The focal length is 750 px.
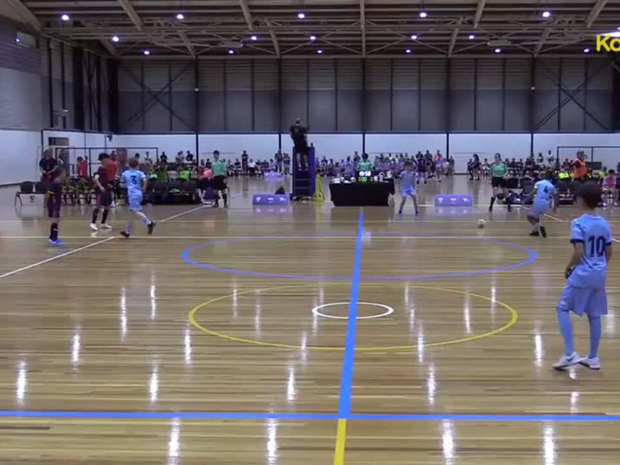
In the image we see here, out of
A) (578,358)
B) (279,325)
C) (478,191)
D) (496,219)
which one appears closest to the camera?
(578,358)

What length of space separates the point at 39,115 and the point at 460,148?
28.1 metres

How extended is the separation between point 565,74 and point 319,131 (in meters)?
18.0

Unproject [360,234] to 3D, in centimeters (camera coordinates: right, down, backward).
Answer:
(119, 5, -1785)

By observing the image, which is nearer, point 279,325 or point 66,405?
point 66,405

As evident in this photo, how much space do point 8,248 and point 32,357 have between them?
28.8 feet

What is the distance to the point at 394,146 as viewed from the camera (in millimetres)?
53833

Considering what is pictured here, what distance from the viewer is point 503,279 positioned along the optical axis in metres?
11.6

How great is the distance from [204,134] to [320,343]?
156 ft

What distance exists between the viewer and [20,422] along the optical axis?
5674 mm

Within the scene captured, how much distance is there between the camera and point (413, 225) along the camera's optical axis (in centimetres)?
1998

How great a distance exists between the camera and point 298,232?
1841 cm

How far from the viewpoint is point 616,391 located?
6190mm

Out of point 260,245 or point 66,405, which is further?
point 260,245

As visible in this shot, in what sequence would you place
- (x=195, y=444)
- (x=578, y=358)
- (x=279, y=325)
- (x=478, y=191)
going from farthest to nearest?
1. (x=478, y=191)
2. (x=279, y=325)
3. (x=578, y=358)
4. (x=195, y=444)

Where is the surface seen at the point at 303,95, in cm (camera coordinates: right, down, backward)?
(-43, -986, -5402)

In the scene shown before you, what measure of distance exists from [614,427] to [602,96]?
5232 centimetres

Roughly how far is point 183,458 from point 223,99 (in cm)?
5088

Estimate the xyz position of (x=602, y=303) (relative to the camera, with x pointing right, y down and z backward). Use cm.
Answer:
(261, 63, -659)

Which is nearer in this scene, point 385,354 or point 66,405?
point 66,405

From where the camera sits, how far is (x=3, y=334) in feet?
27.6

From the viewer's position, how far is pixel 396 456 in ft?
16.2

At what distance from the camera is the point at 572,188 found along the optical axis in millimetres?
25521
